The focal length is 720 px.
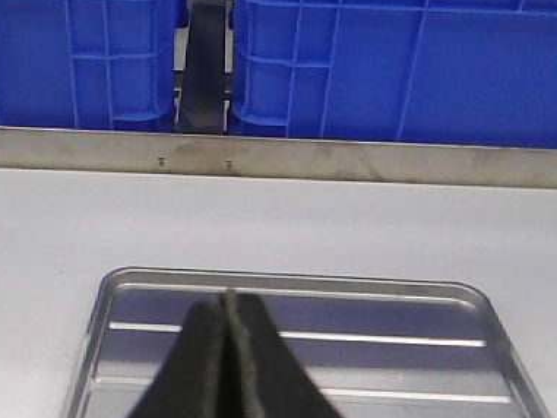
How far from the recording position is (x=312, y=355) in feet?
1.34

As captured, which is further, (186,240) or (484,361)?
(186,240)

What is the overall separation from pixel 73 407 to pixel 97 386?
0.76 inches

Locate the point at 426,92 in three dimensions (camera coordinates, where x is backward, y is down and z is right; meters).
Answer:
(-0.581, -0.093, 0.117)

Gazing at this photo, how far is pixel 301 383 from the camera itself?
88mm

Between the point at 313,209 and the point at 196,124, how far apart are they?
0.403 feet

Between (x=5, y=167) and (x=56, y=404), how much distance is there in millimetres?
286

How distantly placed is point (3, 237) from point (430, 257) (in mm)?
296

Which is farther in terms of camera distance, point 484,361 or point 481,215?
point 481,215

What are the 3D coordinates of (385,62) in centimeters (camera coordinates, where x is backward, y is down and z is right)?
(-56.2, -11.4, 8.2)

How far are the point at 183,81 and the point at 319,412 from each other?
60.1 cm

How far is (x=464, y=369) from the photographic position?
1.343ft

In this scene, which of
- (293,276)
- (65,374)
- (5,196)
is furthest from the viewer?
(5,196)

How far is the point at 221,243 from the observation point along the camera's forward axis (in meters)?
0.51

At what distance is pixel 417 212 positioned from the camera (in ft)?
1.87

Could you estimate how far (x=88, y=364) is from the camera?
38.3 centimetres

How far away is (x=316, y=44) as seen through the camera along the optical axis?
1.805ft

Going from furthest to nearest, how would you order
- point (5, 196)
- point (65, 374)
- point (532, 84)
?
point (532, 84), point (5, 196), point (65, 374)

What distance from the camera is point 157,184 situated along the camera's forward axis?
574 millimetres

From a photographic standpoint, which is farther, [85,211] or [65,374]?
[85,211]

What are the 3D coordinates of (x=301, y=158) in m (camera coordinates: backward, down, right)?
(-0.601, -0.042, 0.019)

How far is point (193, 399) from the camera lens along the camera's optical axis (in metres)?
0.08

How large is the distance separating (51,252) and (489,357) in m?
0.28
